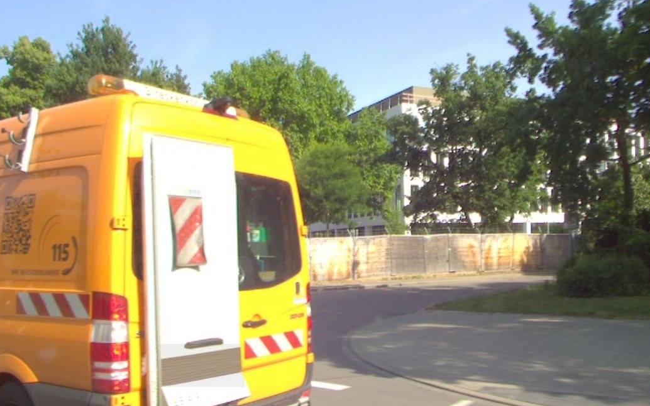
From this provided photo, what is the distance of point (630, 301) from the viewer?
636 inches

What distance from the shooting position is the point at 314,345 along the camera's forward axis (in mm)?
5000

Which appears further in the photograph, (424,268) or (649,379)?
(424,268)

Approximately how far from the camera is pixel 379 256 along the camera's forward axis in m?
32.4

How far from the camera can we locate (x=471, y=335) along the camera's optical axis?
11.3 metres

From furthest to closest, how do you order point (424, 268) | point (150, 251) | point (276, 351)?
point (424, 268) → point (276, 351) → point (150, 251)

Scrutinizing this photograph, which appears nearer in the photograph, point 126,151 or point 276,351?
point 126,151

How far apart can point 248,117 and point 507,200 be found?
34894mm

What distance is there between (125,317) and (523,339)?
28.3 feet

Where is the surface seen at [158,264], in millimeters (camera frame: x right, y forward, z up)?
(-959, 3611, -350)

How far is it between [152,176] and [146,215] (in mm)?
276

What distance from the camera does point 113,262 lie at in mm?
3668

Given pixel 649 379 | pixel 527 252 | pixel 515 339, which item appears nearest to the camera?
pixel 649 379

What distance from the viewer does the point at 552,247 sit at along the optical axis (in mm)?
37901

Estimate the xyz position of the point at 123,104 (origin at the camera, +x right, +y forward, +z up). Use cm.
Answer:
(-123, 393, 57)

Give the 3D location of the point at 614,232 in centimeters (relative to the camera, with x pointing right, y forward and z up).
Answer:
(1063, 2210, -105)

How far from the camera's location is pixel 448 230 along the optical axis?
37548 mm

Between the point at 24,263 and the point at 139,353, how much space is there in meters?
1.24

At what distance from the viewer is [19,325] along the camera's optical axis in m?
4.20

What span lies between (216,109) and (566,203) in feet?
61.6

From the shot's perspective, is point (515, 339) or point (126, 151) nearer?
point (126, 151)

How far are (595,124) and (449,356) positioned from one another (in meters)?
12.1

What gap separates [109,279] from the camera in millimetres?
3676
